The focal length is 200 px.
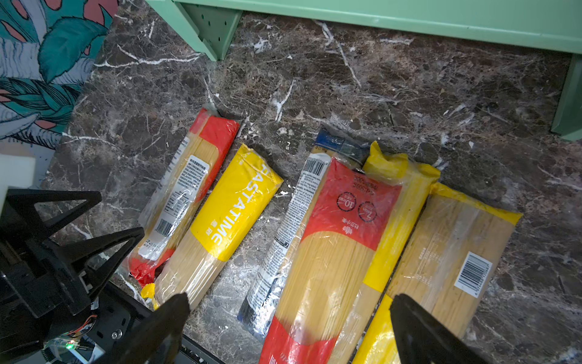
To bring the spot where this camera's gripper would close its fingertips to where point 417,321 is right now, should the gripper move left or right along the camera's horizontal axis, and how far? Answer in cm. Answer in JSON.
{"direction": "right", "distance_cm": 4.8}

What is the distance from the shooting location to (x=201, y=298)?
305mm

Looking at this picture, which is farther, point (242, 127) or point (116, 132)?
point (116, 132)

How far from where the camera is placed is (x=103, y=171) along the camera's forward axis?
0.409 meters

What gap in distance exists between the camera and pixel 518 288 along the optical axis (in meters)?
0.228

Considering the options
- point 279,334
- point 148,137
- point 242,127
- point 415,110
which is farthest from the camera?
point 148,137

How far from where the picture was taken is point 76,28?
18.40 inches

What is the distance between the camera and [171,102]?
1.287ft

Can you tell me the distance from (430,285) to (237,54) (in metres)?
0.438

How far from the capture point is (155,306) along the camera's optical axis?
0.294 metres

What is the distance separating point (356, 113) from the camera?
303 millimetres

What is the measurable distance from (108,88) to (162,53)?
0.477 ft

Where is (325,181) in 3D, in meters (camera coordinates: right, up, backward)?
(0.045, 0.007, -0.250)

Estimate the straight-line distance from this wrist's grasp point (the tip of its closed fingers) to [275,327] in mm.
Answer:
164

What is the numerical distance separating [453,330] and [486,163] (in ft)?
0.620

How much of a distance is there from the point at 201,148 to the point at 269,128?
0.111 metres

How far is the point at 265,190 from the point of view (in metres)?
0.295

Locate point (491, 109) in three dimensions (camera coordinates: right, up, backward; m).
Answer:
(0.260, 0.094, -0.261)

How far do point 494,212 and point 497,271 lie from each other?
0.069 metres

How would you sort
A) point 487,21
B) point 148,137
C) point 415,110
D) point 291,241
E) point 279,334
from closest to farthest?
point 487,21, point 279,334, point 291,241, point 415,110, point 148,137

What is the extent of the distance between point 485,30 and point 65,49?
744 millimetres

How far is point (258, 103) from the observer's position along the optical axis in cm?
34.5

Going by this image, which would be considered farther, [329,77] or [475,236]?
[329,77]

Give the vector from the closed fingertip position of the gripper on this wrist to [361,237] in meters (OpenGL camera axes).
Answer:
(0.079, 0.001, -0.125)

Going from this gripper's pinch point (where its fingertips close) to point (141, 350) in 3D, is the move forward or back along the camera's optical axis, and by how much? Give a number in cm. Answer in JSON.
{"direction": "back", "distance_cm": 3.0}

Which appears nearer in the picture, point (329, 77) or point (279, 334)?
point (279, 334)

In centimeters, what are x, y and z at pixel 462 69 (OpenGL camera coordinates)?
(23.6, 15.1, -27.6)
